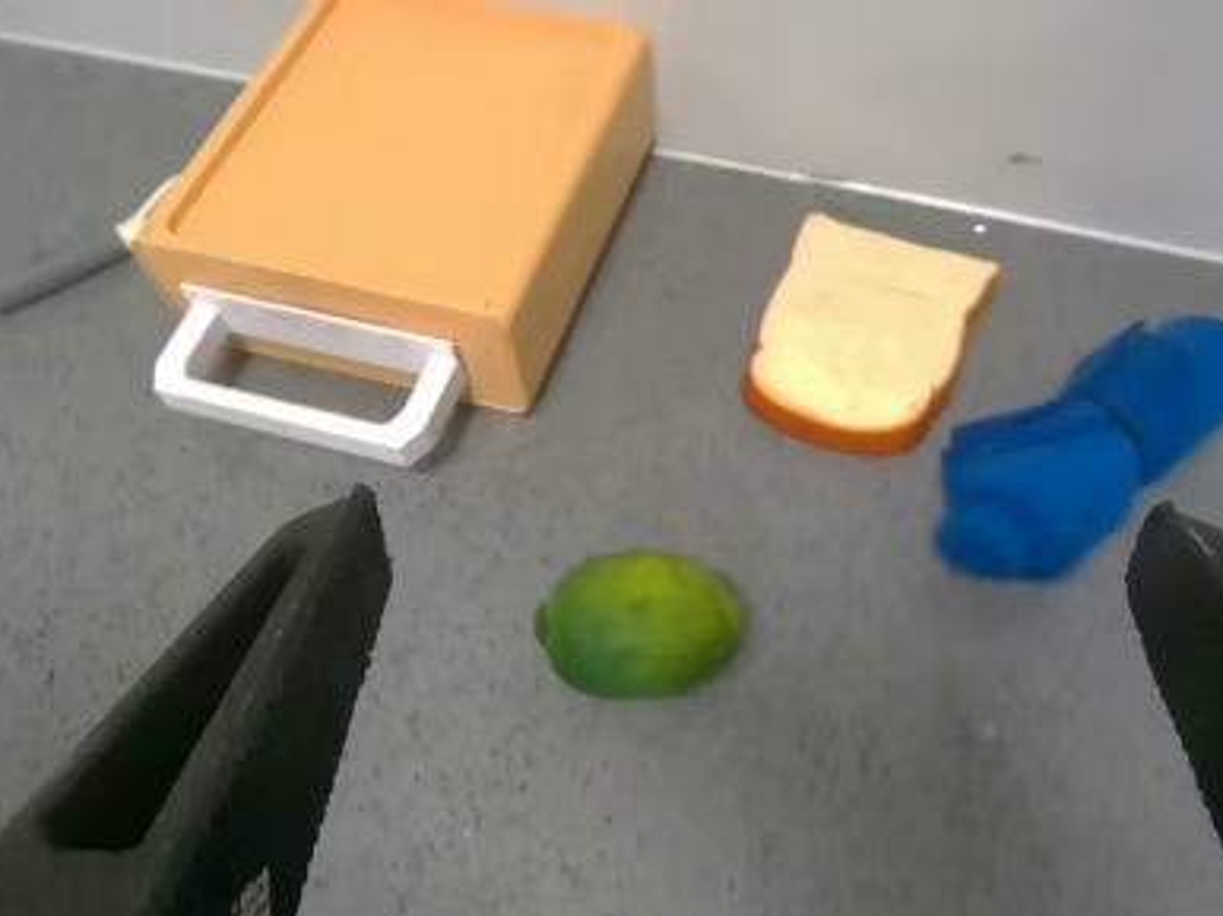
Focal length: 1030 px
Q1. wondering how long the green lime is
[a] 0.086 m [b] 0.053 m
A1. [a]

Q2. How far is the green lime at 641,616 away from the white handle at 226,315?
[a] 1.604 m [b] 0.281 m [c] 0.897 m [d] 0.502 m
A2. [b]

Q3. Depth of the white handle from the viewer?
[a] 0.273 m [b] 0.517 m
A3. [b]

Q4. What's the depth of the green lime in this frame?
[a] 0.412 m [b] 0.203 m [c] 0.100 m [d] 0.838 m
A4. [a]

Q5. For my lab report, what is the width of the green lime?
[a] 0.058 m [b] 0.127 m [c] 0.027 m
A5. [a]

